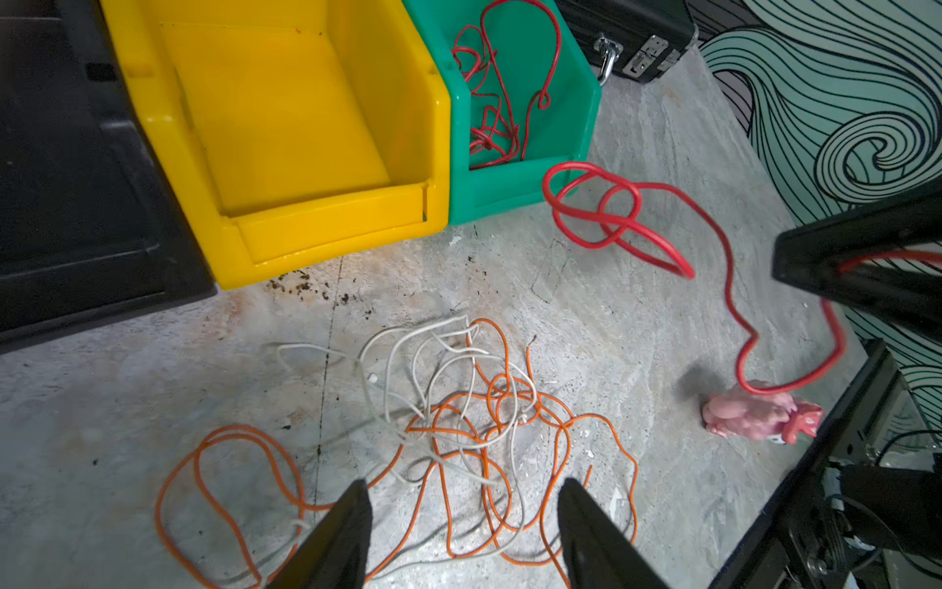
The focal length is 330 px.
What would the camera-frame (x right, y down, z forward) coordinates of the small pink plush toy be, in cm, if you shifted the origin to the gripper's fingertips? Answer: (20.7, 2.5, 14.8)
